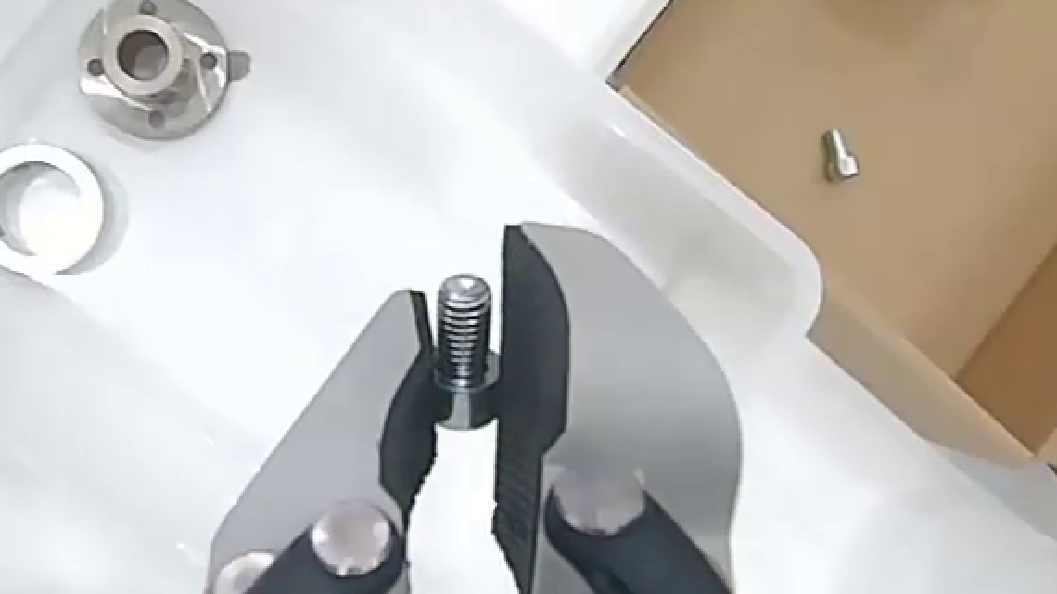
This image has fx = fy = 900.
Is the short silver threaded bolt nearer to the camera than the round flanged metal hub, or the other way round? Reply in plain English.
Between the round flanged metal hub and the short silver threaded bolt, the one more in the foreground is the short silver threaded bolt.
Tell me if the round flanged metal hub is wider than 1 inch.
Yes.
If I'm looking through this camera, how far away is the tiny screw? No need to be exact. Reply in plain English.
Seen from the camera, the tiny screw lies at a depth of 15 inches.
